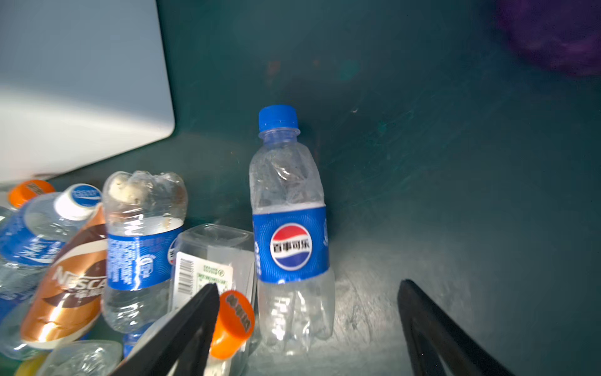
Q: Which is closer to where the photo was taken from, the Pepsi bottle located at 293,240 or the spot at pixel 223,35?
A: the Pepsi bottle located at 293,240
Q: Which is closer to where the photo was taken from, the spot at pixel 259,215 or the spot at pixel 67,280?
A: the spot at pixel 259,215
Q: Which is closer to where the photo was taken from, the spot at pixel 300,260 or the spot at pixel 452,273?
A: the spot at pixel 300,260
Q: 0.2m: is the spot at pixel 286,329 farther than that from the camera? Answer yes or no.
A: no
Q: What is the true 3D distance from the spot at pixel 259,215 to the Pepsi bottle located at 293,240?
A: 0.027m
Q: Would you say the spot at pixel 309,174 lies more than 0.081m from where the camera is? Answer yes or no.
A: yes
